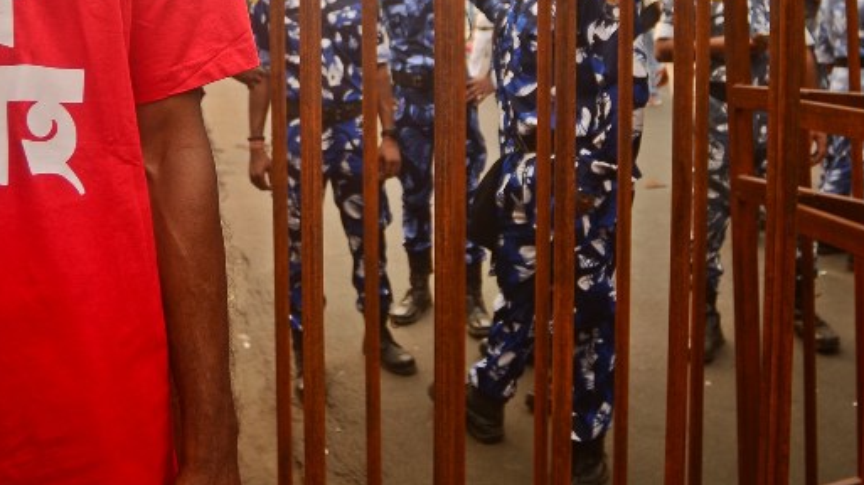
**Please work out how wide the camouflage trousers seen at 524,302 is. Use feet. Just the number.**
1.1

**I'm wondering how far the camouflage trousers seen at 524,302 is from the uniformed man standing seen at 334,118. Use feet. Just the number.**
3.6

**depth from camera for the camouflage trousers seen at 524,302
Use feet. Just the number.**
11.9

